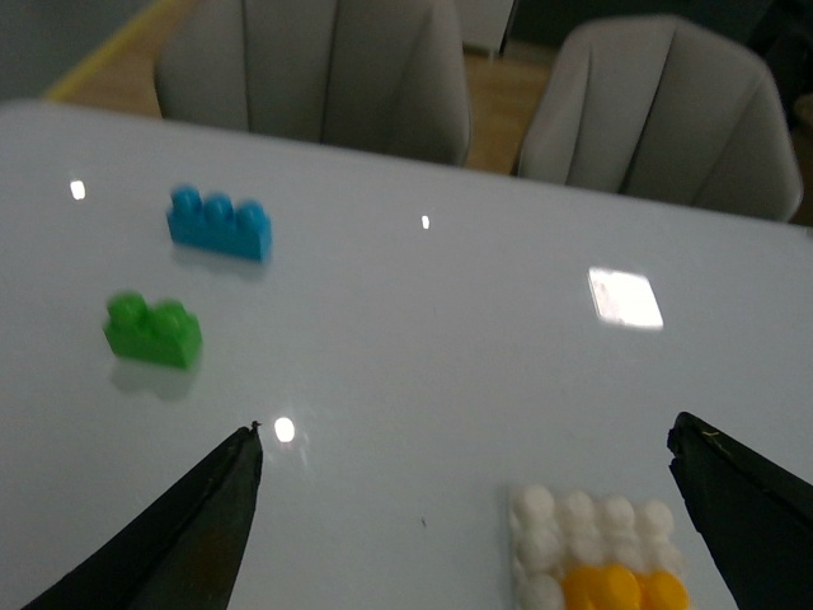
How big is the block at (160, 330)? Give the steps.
Real size ≈ 7.1 cm
Endpoints: (108, 321), (201, 338)
Size in pixels = √((201 - 108)² + (338 - 321)²) = 95 px
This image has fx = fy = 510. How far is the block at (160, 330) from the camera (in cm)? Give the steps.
Depth = focal length × real size / size in pixels = 510 × 7.1 / 95 = 38.1 cm
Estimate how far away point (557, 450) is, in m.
0.433
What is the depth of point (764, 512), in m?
0.077
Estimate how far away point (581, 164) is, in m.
0.865
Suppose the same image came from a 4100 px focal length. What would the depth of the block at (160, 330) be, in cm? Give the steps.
Depth = focal length × real size / size in pixels = 4100 × 7.1 / 95 = 306.4 cm
